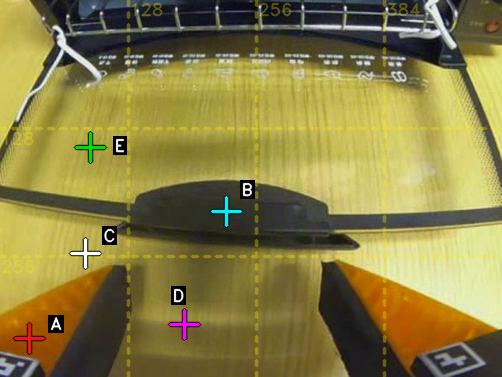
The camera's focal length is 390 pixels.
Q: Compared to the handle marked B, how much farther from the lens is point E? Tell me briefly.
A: Roughly 2.9 centimetres farther from the camera.
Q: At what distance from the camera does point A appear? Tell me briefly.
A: Roughly 9.4 centimetres.
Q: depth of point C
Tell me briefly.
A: About 19.8 centimetres from the camera.
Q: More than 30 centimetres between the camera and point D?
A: nope
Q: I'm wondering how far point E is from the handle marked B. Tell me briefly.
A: approx 9.6 centimetres
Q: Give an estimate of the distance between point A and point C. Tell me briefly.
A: I get 10.8 centimetres.
